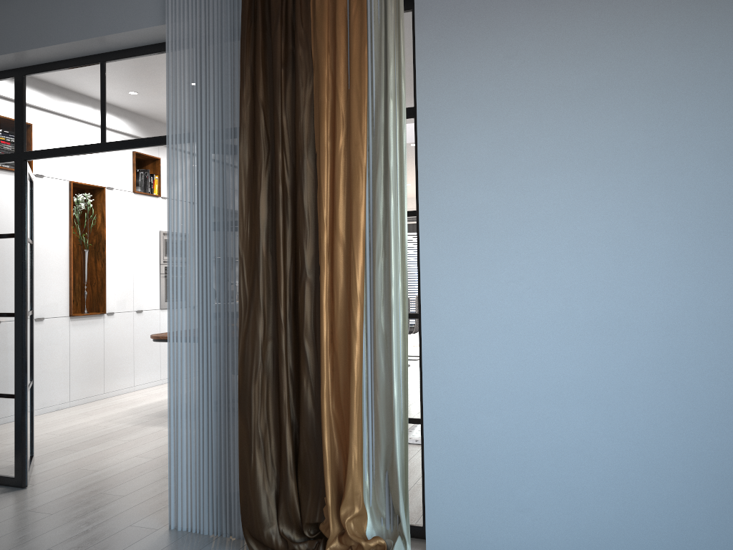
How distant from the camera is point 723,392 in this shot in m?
2.51

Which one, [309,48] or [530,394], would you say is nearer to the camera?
[530,394]

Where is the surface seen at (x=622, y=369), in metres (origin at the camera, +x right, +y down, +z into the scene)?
(1.06, 0.46, 2.64)

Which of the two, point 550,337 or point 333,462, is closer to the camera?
point 550,337

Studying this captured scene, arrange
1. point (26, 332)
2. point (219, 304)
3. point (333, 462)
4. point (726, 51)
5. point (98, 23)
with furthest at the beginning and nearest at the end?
1. point (26, 332)
2. point (98, 23)
3. point (219, 304)
4. point (333, 462)
5. point (726, 51)

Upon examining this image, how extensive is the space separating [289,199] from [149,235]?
5369 millimetres

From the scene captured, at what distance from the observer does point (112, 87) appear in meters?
3.87

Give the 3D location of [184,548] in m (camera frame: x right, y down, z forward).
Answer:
(-0.88, 1.40, 3.07)

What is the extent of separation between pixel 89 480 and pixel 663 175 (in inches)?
152

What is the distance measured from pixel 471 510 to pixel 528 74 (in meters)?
1.95

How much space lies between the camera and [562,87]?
108 inches

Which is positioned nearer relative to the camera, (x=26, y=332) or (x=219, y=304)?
(x=219, y=304)

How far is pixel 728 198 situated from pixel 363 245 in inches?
59.8

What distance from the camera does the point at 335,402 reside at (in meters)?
2.98

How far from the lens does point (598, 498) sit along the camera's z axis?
2.66 m

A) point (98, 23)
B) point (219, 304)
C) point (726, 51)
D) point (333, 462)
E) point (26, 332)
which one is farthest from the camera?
point (26, 332)

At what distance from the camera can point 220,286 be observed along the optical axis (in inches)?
128

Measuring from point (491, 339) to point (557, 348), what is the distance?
283 millimetres

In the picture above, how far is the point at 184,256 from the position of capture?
3347mm

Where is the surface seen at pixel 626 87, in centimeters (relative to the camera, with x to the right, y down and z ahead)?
(109, -72, 266)

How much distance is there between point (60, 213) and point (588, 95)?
18.7 feet

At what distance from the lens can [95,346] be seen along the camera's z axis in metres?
7.03

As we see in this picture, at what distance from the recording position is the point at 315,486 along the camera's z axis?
9.69 feet
